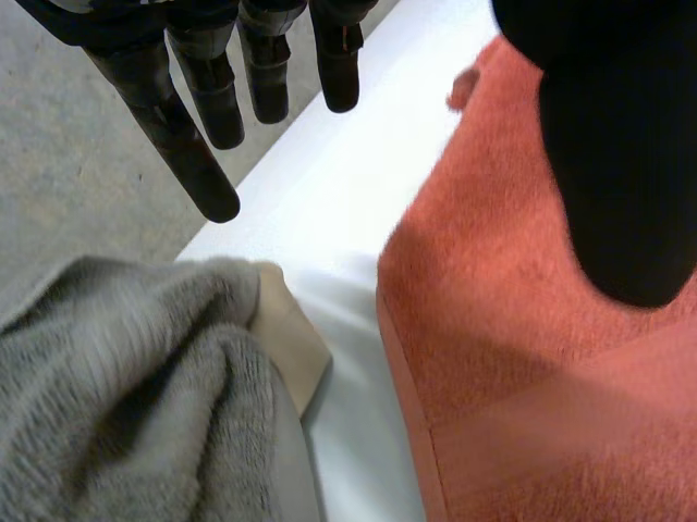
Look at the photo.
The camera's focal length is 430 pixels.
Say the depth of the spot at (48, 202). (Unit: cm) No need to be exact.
approx. 49 centimeters
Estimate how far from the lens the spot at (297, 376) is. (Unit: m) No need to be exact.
approx. 0.22 meters
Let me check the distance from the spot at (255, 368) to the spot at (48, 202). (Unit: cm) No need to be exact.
approx. 43 centimeters
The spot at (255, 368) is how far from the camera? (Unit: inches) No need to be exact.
approx. 8 inches
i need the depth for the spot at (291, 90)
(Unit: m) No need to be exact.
approx. 0.63 meters
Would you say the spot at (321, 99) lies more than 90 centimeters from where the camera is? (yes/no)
no
